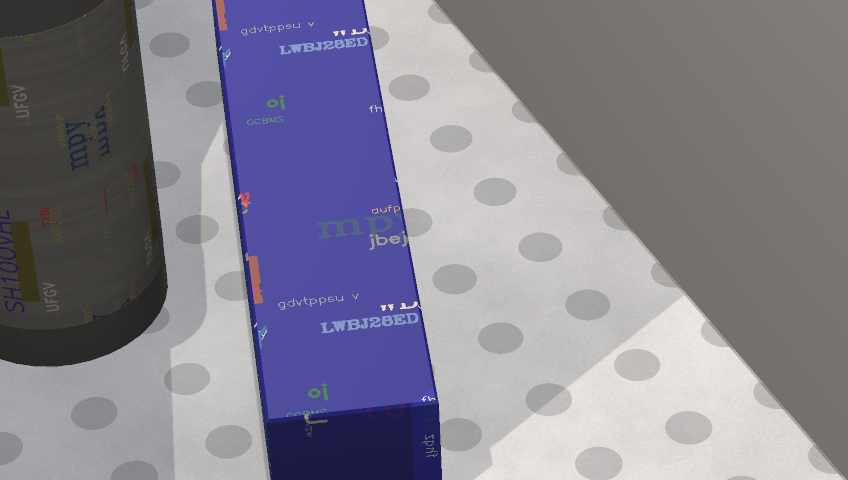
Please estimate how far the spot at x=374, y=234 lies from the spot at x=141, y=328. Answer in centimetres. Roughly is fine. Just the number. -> 8
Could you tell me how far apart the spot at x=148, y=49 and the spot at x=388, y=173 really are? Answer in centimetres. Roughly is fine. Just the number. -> 14
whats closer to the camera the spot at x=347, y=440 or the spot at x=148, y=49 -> spot at x=347, y=440
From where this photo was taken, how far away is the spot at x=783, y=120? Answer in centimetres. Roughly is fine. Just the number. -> 141
